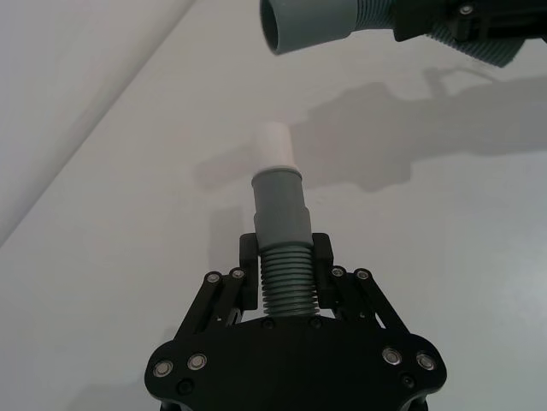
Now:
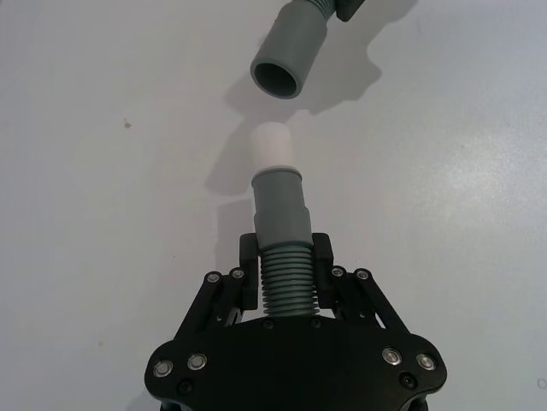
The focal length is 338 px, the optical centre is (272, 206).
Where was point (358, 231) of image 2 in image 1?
[513, 353]
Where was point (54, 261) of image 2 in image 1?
[178, 274]
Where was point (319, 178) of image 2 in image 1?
[473, 272]
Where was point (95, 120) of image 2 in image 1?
[248, 145]
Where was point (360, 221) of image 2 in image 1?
[517, 340]
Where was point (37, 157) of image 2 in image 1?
[188, 167]
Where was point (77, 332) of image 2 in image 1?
hidden
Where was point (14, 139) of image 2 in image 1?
[174, 145]
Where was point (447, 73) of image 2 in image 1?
out of view
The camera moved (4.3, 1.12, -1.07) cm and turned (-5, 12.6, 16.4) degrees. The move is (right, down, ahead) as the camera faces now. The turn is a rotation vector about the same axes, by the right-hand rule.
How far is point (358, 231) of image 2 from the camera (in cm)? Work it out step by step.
Same point in image 1: (513, 353)
Lens distortion: small
Without the rotation = (513, 353) rotated by (5, -12.6, -16.4) degrees = (433, 251)
Parallax in x = 433 - 358 = 75 px
Pixels from centre = 433 - 272 = 161 px
Depth = (focal length * move right - pixels from centre * move ahead) / parallax = (338 * 4.3 - 161 * (-1.07)) / 75 = (1453.4 - (-172.27)) / 75 = 1625.67 / 75 = 21.7 cm
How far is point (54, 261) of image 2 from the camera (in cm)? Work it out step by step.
Same point in image 1: (178, 274)
Lens distortion: small
Without the rotation = (178, 274) rotated by (5, -12.6, -16.4) degrees = (116, 285)
Parallax in x = 116 - 54 = 62 px
Pixels from centre = 116 - 272 = -156 px
Depth = (focal length * move right - pixels from centre * move ahead) / parallax = (338 * 4.3 - (-156) * (-1.07)) / 62 = (1453.4 - 166.92) / 62 = 1286.48 / 62 = 20.7 cm
